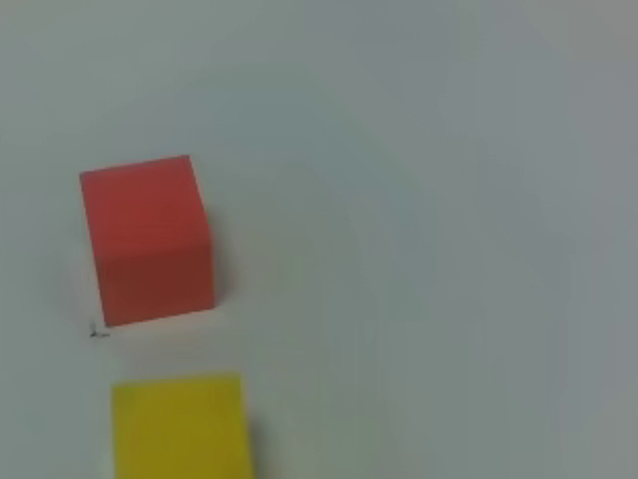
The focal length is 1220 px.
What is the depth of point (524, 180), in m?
0.468
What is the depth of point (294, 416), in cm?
41.1
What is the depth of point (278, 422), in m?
0.409
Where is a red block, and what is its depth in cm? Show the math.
Location: (149, 233)
Opposite edges: (137, 163), (165, 317)
Size in the image = √((165 - 137)² + (317 - 163)²) = 157 px
True size ≈ 5.6 cm
Depth = focal length × true size / size in the image = 1220 × 5.6 / 157 = 43.5 cm
